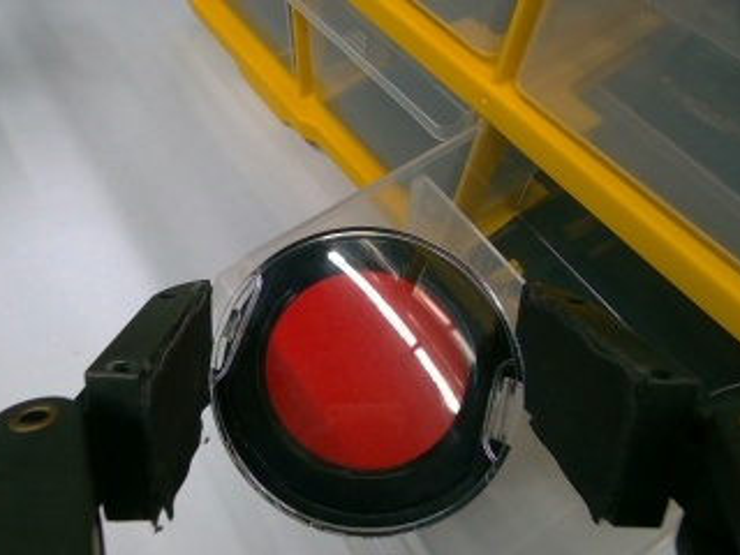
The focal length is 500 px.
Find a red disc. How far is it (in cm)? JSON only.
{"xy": [366, 359], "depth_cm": 8.6}
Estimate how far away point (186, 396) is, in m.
0.08
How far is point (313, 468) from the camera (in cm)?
8.1
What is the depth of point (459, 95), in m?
0.17
